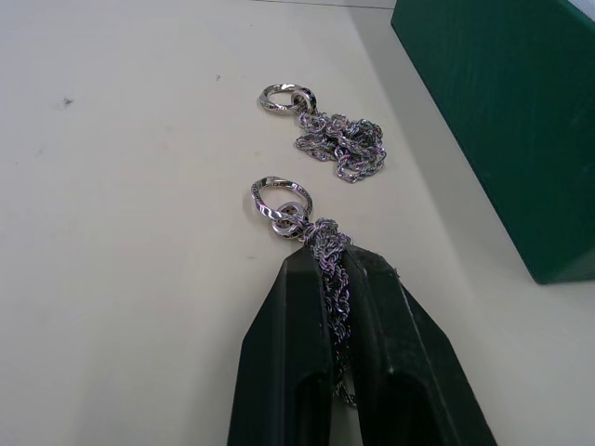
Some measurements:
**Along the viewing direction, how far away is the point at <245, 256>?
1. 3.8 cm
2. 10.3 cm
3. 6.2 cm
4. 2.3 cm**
2.

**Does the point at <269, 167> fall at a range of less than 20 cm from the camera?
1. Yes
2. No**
1.

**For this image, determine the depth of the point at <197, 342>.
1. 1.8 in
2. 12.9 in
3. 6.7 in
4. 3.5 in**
4.

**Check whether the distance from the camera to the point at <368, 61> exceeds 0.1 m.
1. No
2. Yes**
2.

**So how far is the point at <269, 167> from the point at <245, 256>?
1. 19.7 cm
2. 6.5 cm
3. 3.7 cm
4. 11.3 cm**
3.

